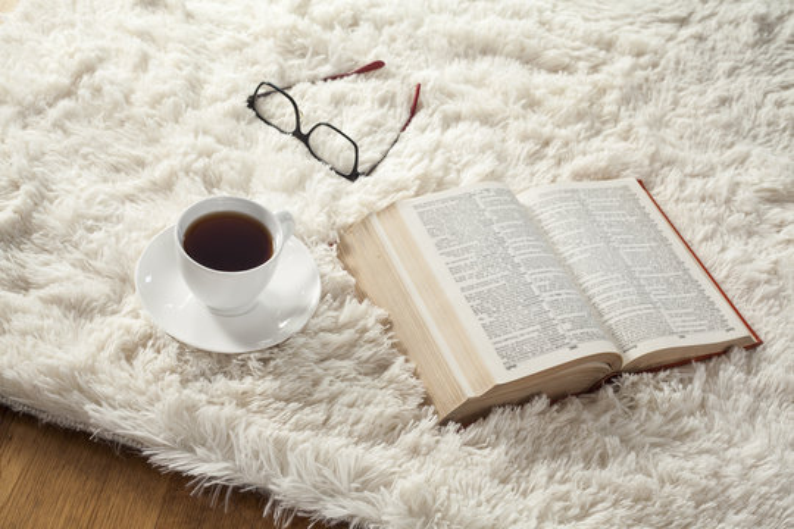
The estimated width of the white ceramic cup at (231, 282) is 0.086 m.
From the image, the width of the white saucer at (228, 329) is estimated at 0.138 m.
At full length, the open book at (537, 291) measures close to 0.320 m.
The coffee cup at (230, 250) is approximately 0.086 m in width.
